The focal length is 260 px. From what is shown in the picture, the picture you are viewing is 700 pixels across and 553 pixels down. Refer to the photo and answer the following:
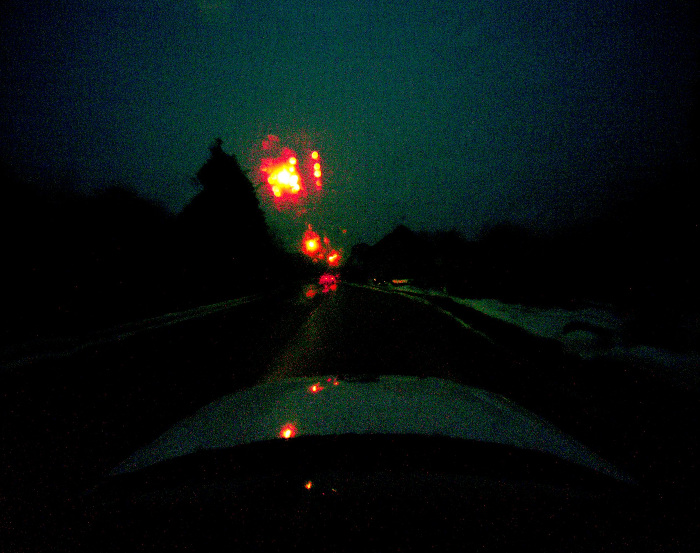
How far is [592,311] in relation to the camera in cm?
991

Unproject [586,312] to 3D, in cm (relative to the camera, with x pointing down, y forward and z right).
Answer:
(136, 973, 862)

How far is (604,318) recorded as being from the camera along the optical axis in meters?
8.42

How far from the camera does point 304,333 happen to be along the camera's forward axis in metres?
7.13

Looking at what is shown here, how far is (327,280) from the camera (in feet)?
159

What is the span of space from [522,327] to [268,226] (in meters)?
19.2

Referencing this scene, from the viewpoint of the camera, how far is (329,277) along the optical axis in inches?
1905

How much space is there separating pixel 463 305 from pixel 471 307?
47.0 inches

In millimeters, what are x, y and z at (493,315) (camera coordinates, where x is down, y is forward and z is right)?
(1391, 9177, 4866)

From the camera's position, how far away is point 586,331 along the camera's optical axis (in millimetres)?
6308

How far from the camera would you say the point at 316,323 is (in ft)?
28.1

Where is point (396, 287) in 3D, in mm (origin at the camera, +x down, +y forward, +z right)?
(1424, 29607, 4659)

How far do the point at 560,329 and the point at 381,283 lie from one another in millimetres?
32329

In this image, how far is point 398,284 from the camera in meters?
34.4

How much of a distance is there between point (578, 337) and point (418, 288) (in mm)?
22169

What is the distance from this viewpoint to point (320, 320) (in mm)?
9131

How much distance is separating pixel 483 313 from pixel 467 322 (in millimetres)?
2037

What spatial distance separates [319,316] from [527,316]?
721 centimetres
